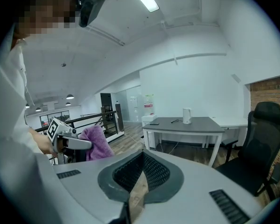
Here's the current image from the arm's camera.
[INFO] the kettle located at (187, 116) z-depth: 0.99 meters
[INFO] the grey desk located at (185, 125) depth value: 0.99 meters
[INFO] the cloth located at (96, 142) depth from viewpoint: 0.19 meters
